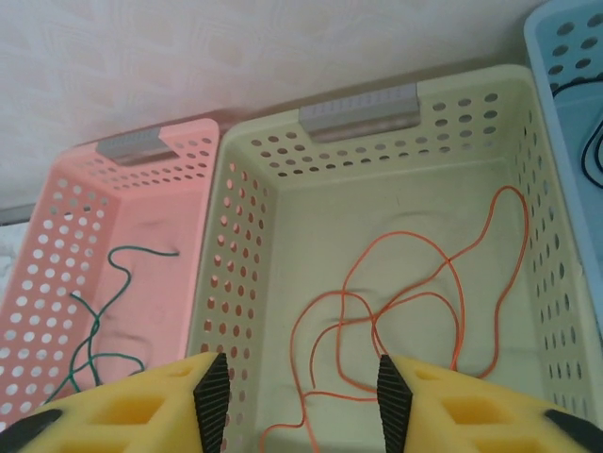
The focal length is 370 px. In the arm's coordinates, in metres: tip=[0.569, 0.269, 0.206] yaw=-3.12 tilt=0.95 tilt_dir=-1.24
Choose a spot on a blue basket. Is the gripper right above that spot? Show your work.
Blue basket: at (563, 30)
Where the gripper would land: (413, 389)
Offset right in the image ~ 0.120 m
Offset up in the image ~ 0.188 m
Image right, in the arm's axes = (cos(yaw), sin(yaw)) = (cos(-3.12), sin(-3.12)) = (-1.000, -0.022)
Image up, in the arm's axes = (-sin(yaw), cos(yaw)) = (0.022, -1.000)
Move = offset right * image right + offset up * image up = 0.120 * (-1.000, -0.022) + 0.188 * (0.022, -1.000) = (-0.116, -0.191) m
New position = tip + move = (0.569, 0.269) + (-0.116, -0.191) = (0.453, 0.078) m
Length of the move = sqrt((-0.116)**2 + (-0.191)**2) = 0.223 m
Lined up (within 0.02 m)? 0.223 >= 0.02, so no
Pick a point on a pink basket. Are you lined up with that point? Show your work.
Pink basket: at (99, 205)
Where the gripper would land: (413, 389)
Offset right in the image ~ -0.306 m
Offset up in the image ~ 0.186 m
Image right, in the arm's axes = (cos(yaw), sin(yaw)) = (cos(-3.12), sin(-3.12)) = (-1.000, -0.022)
Image up, in the arm's axes = (-sin(yaw), cos(yaw)) = (0.022, -1.000)
Move = offset right * image right + offset up * image up = -0.306 * (-1.000, -0.022) + 0.186 * (0.022, -1.000) = (0.310, -0.179) m
New position = tip + move = (0.569, 0.269) + (0.310, -0.179) = (0.879, 0.090) m
Length of the move = sqrt(0.310**2 + (-0.179)**2) = 0.358 m
Lined up (within 0.02 m)? 0.358 >= 0.02, so no
